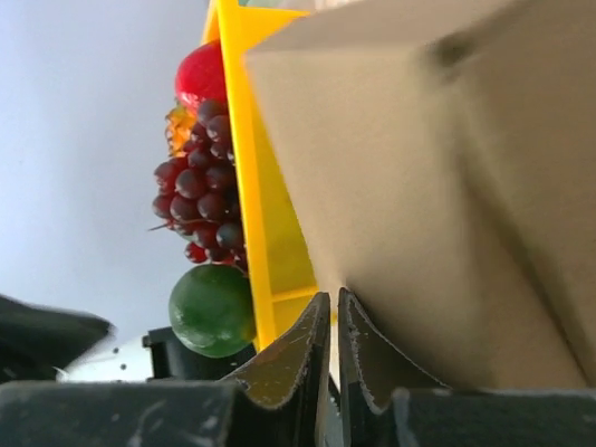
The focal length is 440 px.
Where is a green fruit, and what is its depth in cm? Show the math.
Pixel: (210, 298)
Opposite edges: (212, 265), (212, 357)
Apparent span = 357 − 265 = 92 px
Actual span ≈ 6.5 cm
Depth = focal length × actual span / apparent span = 440 × 6.5 / 92 = 31.1 cm
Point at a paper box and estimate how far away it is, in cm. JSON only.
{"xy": [481, 130], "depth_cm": 7.0}
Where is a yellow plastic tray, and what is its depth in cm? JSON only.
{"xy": [282, 281], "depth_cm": 30.3}
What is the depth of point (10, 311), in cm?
20.8
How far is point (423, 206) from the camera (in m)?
0.083
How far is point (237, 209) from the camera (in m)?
0.327
